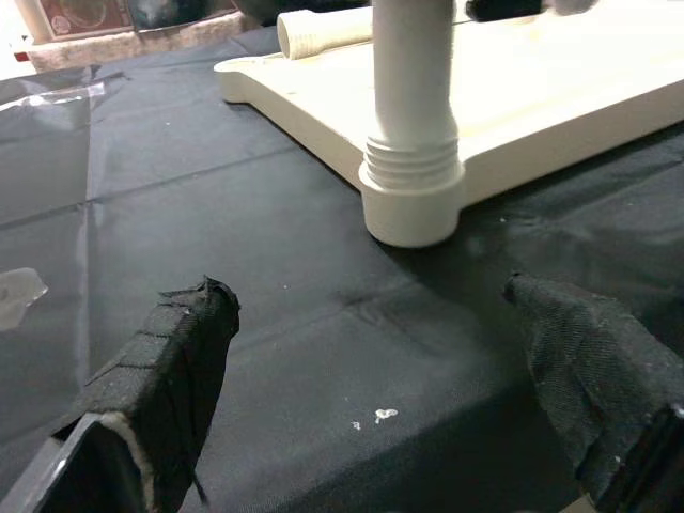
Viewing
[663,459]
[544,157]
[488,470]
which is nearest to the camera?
[663,459]

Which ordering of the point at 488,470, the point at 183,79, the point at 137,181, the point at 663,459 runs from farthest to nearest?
the point at 183,79, the point at 137,181, the point at 488,470, the point at 663,459

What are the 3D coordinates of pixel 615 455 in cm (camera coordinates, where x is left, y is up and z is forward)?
(-4.1, -3.0, 6.7)

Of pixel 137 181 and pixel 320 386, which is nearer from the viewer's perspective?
pixel 320 386

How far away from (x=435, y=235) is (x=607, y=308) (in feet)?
0.502

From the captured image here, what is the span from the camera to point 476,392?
0.157m

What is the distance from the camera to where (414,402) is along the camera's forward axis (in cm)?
15.7

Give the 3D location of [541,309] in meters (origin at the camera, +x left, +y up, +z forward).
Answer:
(-0.040, -0.010, 0.089)

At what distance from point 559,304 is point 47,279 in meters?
0.263

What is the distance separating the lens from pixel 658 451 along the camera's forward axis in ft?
0.200

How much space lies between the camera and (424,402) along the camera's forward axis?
157 mm

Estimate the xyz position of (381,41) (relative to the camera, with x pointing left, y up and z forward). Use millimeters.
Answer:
(-15, 92, 185)

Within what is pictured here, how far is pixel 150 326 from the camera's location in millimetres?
76

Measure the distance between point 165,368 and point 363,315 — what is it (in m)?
0.132

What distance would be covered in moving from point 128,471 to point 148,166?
0.341m

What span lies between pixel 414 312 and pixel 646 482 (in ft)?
0.426

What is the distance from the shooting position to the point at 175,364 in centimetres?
7.0

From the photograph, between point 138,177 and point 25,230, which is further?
point 138,177

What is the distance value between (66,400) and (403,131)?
0.596ft

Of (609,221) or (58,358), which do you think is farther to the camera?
(609,221)

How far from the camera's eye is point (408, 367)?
0.169 m

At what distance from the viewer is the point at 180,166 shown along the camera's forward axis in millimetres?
351

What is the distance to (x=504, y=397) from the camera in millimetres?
156
